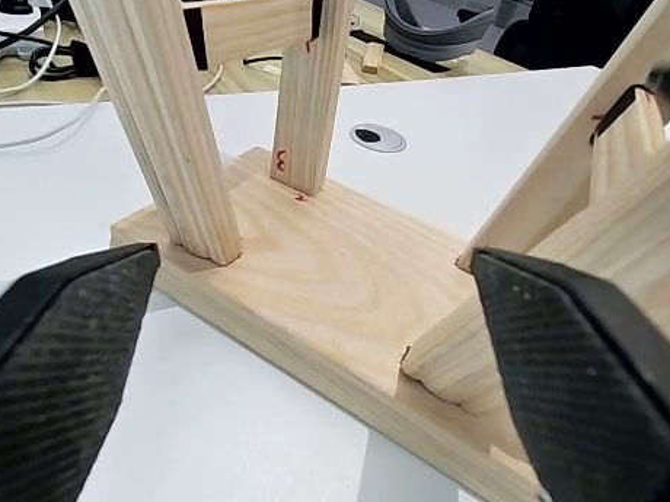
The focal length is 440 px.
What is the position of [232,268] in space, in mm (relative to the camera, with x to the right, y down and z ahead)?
(-55, 9, 231)

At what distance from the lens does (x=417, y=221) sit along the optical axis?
0.276 meters

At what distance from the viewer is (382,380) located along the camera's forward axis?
0.199 metres

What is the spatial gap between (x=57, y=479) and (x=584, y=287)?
84 mm

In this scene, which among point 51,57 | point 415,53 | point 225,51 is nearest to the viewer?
point 225,51

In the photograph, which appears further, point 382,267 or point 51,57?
point 51,57

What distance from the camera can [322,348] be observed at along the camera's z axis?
20.5cm

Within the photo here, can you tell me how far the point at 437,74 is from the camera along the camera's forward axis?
0.688 metres

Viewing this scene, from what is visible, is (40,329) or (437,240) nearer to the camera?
(40,329)

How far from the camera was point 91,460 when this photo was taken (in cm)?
7.2

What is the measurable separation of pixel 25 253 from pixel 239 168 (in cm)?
14.0

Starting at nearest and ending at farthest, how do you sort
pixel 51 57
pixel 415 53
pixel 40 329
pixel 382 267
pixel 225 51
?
1. pixel 40 329
2. pixel 225 51
3. pixel 382 267
4. pixel 51 57
5. pixel 415 53

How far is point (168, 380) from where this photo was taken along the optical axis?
0.206 metres

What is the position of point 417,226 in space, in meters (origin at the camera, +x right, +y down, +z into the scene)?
(0.050, -0.016, 0.273)

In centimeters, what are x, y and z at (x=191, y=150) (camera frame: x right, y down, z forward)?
(-5.9, -4.1, 17.8)

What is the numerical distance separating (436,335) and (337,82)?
6.23 inches

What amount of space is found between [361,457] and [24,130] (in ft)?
1.141

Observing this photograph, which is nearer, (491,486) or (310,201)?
(491,486)

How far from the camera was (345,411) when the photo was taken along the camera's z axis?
21.4 cm

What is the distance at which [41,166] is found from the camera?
30.9cm

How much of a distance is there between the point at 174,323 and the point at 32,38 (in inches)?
15.67

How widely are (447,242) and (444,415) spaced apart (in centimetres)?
10.8

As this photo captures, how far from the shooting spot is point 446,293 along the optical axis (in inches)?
9.07
